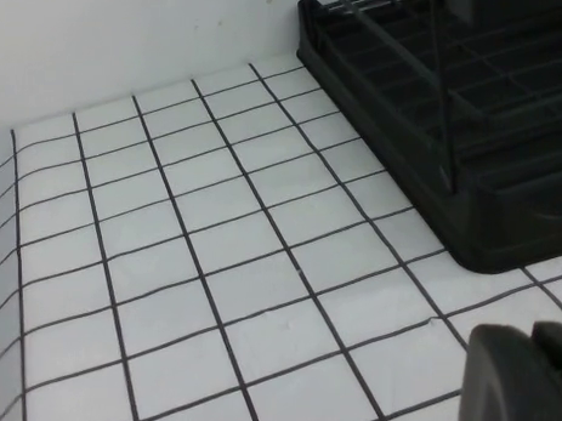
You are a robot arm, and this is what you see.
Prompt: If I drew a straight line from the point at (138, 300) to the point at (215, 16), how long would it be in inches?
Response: ~10.5 inches

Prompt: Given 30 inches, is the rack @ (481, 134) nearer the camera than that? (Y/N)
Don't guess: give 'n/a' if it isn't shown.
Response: Y

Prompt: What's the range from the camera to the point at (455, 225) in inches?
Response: Maybe 14.8 inches.

